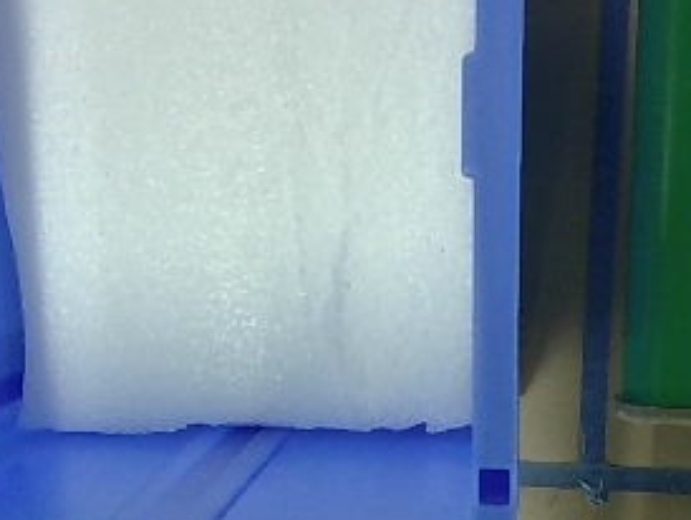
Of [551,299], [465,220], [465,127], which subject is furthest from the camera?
[551,299]

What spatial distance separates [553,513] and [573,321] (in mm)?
75

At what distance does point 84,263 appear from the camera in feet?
1.389

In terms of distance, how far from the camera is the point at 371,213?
408mm

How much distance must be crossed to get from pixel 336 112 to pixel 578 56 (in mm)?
91

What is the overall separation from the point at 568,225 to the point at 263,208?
0.366 ft

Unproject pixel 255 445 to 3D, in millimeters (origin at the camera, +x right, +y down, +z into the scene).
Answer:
(-31, 64, 405)

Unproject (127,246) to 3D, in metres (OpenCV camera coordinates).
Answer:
(-0.077, -0.004, 0.421)

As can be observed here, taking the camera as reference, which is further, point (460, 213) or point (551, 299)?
point (551, 299)

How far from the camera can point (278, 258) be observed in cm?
41.4

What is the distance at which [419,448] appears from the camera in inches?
15.70

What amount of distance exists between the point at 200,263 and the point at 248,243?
0.019 m

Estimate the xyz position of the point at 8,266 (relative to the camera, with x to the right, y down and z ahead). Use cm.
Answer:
(-12.2, 0.3, 43.6)

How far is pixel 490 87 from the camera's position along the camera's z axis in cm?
29.3

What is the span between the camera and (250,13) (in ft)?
1.343

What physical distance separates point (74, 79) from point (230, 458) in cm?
14.1

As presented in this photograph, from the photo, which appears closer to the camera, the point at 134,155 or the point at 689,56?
the point at 689,56

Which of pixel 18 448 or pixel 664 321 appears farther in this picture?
pixel 18 448

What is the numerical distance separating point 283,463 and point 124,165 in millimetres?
119

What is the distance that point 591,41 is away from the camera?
1.389 ft

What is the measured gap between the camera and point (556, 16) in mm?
425

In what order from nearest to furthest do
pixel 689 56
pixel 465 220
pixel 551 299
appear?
1. pixel 689 56
2. pixel 465 220
3. pixel 551 299

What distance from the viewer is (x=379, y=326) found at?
0.411 meters
